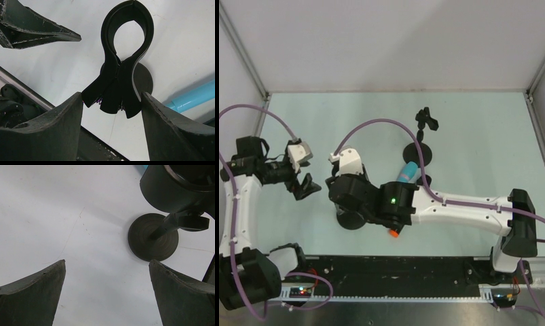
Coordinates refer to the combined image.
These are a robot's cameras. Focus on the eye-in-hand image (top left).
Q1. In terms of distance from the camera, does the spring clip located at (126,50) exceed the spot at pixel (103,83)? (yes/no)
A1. yes

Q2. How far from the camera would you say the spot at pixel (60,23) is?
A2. 40.7 cm

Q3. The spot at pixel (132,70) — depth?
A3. 13.4 cm

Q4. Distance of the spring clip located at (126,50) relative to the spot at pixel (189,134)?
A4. 33.0 cm

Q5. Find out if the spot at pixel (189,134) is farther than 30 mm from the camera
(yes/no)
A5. yes

